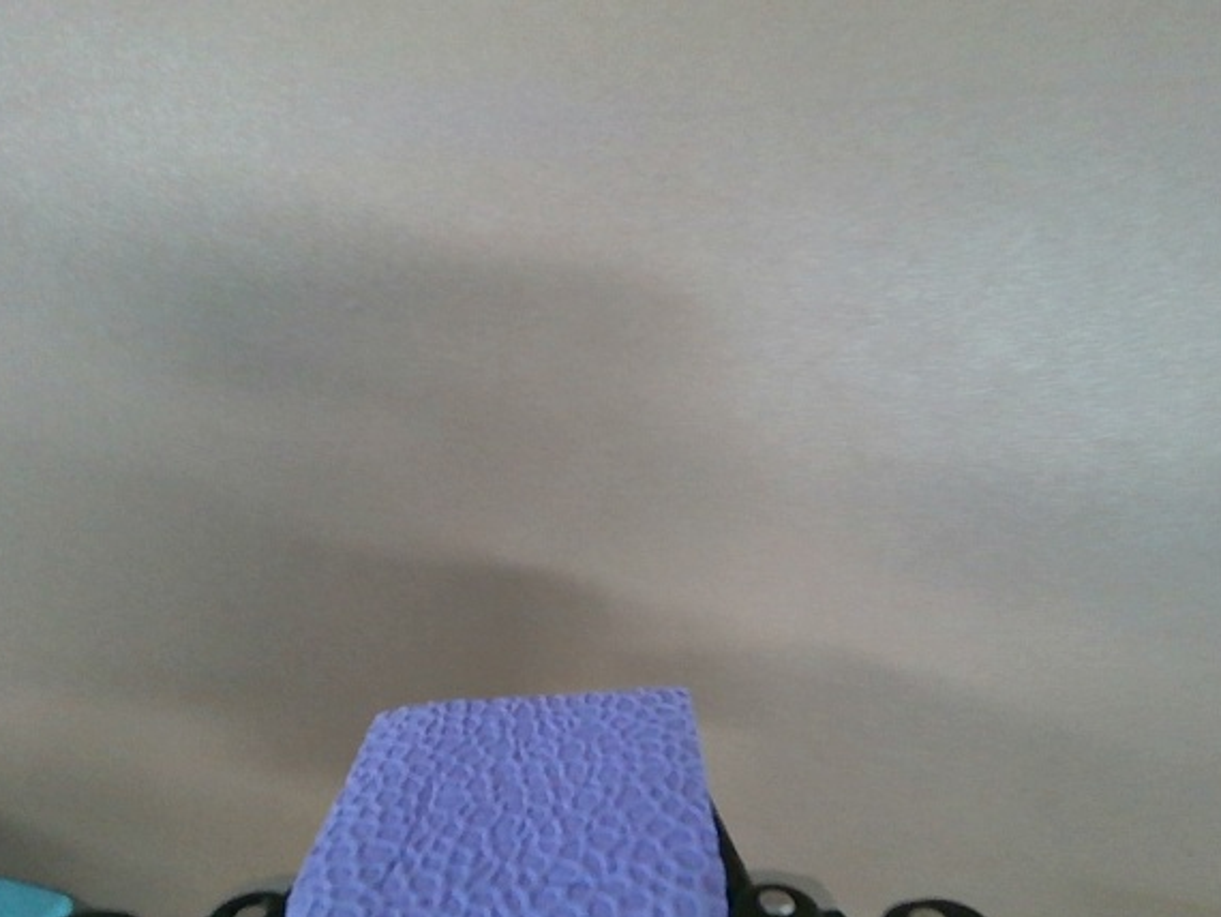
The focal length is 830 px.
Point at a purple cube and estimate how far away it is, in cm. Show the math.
Location: (515, 866)
Opposite edges: (307, 858), (718, 858)
Apparent size = 718 - 307 = 411 px
Real size ≈ 5.7 cm
Depth = focal length · real size / apparent size = 830 · 5.7 / 411 = 11.5 cm
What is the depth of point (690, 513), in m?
0.219
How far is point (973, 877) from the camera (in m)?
0.235
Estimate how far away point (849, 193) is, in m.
0.197
